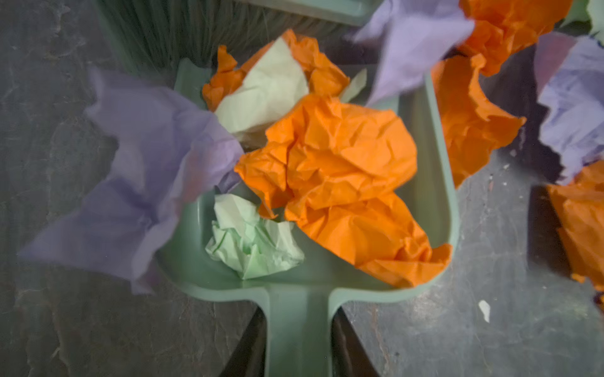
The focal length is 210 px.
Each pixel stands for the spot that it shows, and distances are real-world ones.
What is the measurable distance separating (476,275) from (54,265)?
0.26m

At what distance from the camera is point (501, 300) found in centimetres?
12.2

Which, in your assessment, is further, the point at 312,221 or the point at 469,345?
the point at 469,345

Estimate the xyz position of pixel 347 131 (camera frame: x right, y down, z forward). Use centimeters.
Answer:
(1.8, -2.1, 8.1)

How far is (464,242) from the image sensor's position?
4.91 inches

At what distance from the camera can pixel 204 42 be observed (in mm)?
117

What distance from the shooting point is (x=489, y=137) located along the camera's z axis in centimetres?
10.9

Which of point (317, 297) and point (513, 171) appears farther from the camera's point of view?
point (513, 171)

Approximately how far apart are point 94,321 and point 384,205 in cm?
17.9

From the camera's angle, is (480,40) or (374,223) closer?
(374,223)

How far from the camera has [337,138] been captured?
0.08 metres

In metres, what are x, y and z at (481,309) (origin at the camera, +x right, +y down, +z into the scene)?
(0.106, 0.064, 0.122)

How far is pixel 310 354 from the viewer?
64mm

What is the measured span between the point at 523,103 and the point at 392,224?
126mm

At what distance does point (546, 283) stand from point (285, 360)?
0.16 m

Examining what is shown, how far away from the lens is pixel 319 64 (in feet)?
0.34

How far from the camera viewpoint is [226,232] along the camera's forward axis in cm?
10.5
